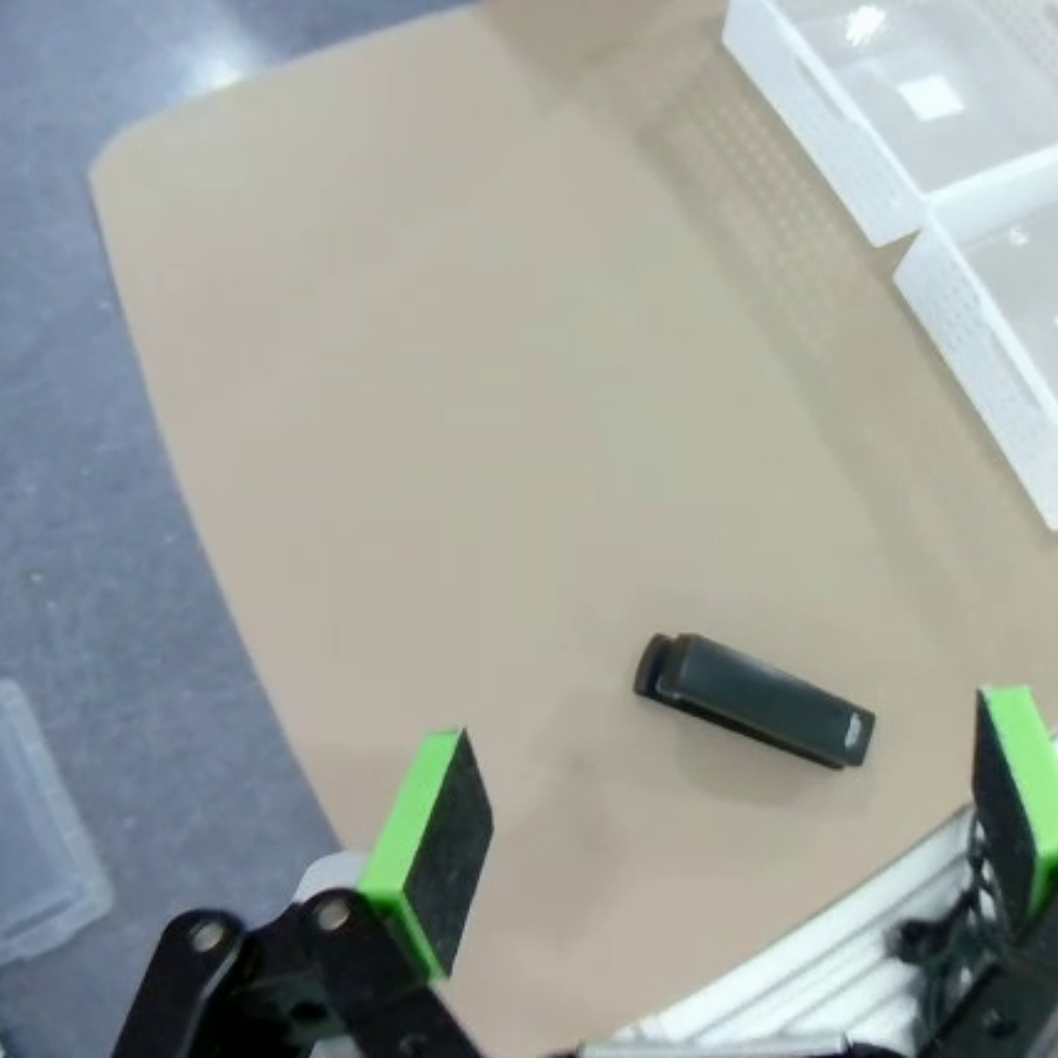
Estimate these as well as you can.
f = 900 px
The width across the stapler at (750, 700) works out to 3.5 cm.
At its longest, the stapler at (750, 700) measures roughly 12.0 cm.
